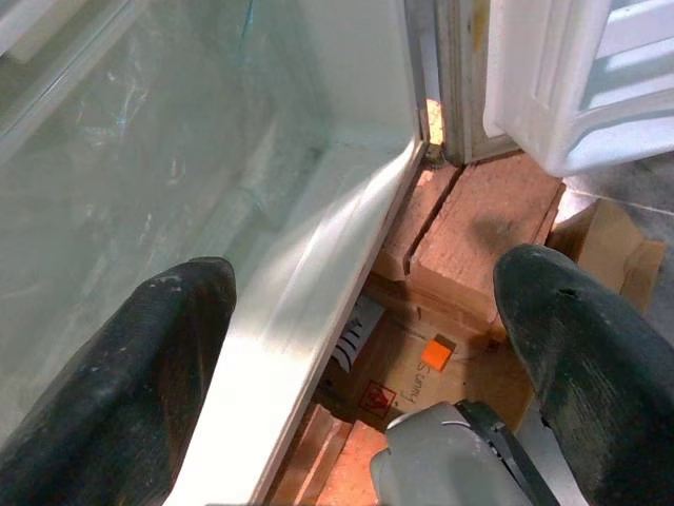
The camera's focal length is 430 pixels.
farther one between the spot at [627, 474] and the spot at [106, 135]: spot at [106, 135]
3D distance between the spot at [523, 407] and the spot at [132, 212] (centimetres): 44.9
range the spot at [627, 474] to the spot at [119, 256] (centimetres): 29.2
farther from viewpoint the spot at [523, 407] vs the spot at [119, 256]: spot at [523, 407]
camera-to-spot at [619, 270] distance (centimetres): 50.9
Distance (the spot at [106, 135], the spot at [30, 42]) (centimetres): 6.4
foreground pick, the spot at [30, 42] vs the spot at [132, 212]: spot at [30, 42]
